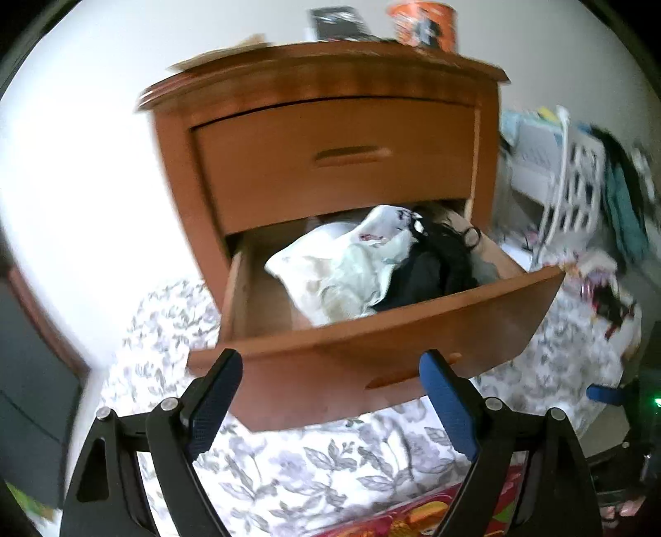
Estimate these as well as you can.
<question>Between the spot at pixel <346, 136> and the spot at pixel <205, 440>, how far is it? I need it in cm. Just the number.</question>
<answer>31.2</answer>
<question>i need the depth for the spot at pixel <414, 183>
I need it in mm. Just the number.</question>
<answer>319</answer>
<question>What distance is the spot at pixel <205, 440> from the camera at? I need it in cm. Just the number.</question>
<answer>6.2</answer>
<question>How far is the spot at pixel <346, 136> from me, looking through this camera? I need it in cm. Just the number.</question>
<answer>26.7</answer>
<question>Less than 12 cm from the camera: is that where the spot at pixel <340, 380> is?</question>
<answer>nope</answer>
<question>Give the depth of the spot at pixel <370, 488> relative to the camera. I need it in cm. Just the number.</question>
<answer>27.1</answer>
